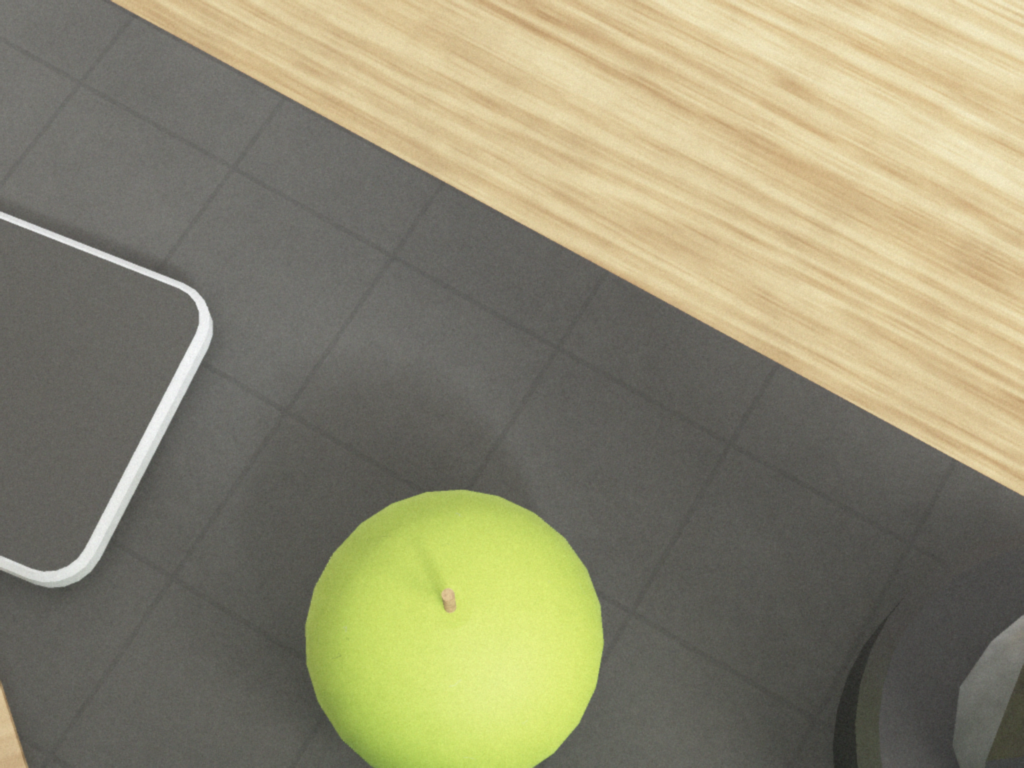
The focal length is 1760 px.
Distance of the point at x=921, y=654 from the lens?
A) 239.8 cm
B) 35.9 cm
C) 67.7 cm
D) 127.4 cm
B)
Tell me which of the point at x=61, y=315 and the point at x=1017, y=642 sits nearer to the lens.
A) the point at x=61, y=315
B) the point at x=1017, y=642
B)
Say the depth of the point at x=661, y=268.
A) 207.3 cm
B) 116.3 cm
B)
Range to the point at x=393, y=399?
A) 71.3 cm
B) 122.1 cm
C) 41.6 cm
C)
